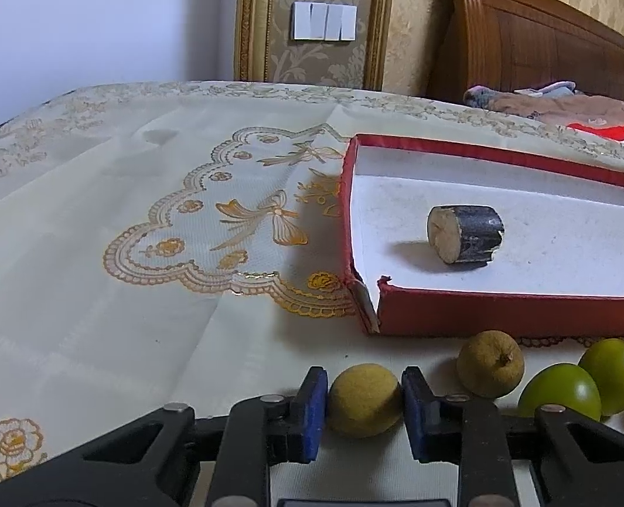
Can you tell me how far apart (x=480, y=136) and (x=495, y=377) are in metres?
0.398

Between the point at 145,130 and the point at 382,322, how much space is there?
0.370 metres

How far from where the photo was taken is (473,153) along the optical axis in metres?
0.337

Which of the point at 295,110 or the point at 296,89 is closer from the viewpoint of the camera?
the point at 295,110

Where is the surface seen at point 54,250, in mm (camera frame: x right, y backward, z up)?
(-166, -246, 4)

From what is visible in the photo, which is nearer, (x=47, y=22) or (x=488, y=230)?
(x=488, y=230)

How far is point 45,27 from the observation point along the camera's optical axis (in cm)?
66.1

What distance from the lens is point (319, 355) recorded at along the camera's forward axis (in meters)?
0.186

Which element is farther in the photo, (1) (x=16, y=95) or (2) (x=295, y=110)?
(1) (x=16, y=95)

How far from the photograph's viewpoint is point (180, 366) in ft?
0.581

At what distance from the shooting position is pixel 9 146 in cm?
41.8

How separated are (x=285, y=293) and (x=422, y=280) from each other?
0.075 m

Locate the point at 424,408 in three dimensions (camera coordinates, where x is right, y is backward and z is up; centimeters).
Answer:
(2.9, -10.6, -4.0)

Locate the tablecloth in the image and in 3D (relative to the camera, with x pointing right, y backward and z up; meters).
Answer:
(133, 292), at (-0.094, -0.216, -0.020)

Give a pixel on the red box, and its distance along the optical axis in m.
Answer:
(572, 307), 0.176 m

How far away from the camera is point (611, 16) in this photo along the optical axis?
171.2 cm

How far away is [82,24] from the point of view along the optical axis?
2.325 ft

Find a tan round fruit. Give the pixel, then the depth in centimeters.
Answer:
(365, 399), 13.5 centimeters

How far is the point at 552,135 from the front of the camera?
55.5cm

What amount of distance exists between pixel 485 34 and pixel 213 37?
796mm
